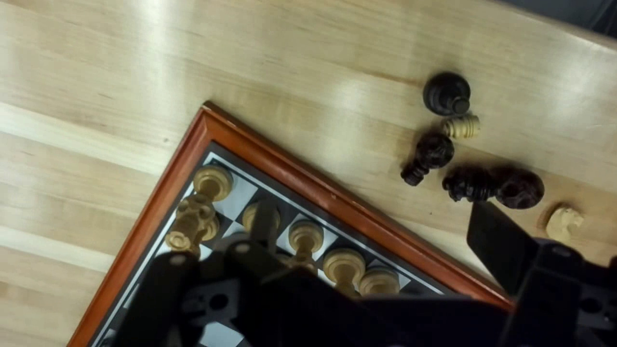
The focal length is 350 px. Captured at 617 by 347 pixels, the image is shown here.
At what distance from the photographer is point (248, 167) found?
27.7 cm

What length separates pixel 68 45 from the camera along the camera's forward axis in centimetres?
26.4

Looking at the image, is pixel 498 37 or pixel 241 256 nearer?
pixel 241 256

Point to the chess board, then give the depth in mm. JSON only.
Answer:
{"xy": [207, 120], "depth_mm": 267}

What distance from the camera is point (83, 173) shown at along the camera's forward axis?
1.031 feet

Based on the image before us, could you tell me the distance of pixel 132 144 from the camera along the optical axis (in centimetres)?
29.8

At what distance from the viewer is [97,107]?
0.285 meters

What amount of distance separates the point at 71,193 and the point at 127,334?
30.4 centimetres

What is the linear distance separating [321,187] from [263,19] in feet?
0.434

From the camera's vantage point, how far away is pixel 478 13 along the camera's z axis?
0.774 ft

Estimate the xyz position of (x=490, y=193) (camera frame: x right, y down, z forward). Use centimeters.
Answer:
(13.8, 1.5, 26.9)

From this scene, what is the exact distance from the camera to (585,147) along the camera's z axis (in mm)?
271

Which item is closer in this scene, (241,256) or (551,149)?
(241,256)

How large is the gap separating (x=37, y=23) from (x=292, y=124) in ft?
0.652

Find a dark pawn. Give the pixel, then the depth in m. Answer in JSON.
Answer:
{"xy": [448, 94], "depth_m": 0.245}

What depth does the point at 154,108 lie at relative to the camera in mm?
282

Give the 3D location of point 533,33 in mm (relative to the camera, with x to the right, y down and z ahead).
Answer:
(151, -94, 239)

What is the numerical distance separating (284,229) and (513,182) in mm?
182

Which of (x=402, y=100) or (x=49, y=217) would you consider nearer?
(x=402, y=100)
